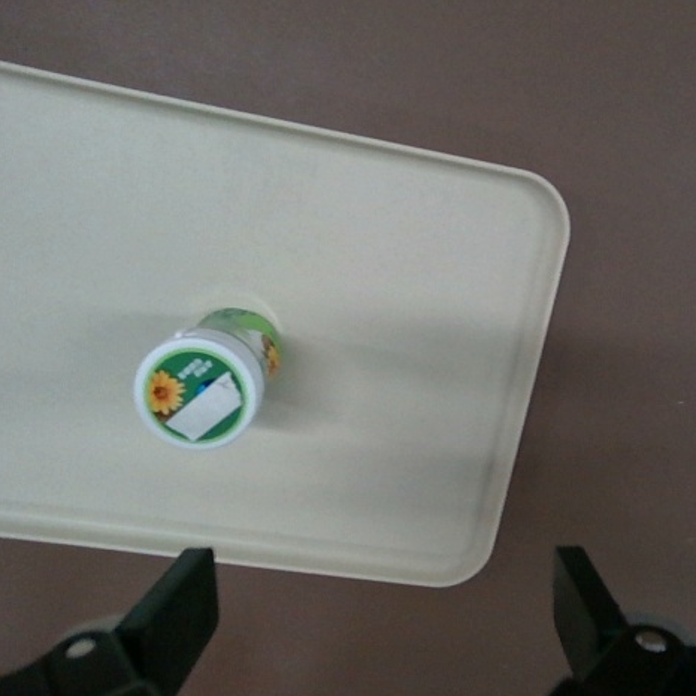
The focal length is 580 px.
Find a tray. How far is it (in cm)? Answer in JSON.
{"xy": [389, 338], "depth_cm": 34.5}
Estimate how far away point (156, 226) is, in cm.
31.7
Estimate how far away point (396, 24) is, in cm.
30.4
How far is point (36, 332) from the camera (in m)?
0.325
